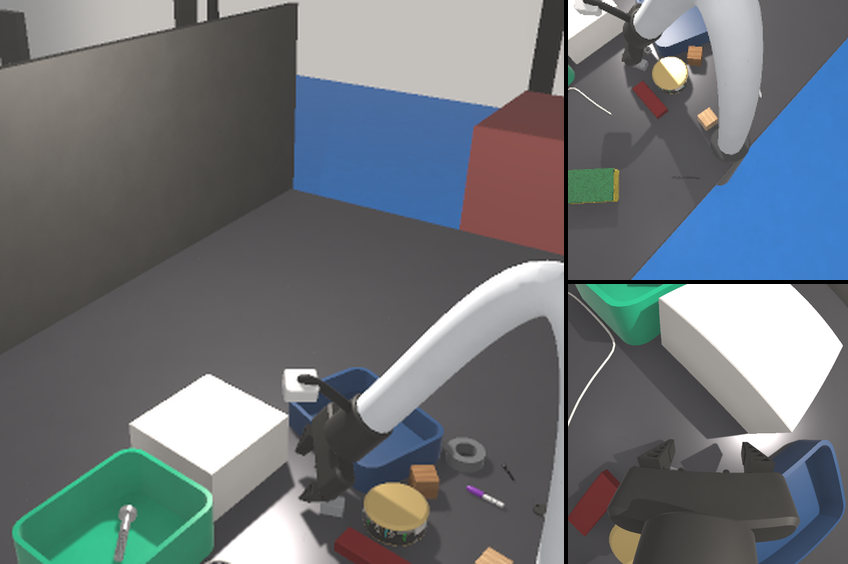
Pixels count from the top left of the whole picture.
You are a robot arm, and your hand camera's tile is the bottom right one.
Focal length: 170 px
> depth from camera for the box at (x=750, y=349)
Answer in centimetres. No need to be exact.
12 centimetres
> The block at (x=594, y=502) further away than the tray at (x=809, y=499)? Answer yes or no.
No
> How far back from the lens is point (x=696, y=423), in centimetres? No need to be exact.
19 centimetres
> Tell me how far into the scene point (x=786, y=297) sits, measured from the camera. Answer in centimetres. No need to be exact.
13 centimetres
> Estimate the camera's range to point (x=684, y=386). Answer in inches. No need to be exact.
8 inches
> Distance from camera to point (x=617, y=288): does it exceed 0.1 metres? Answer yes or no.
Yes
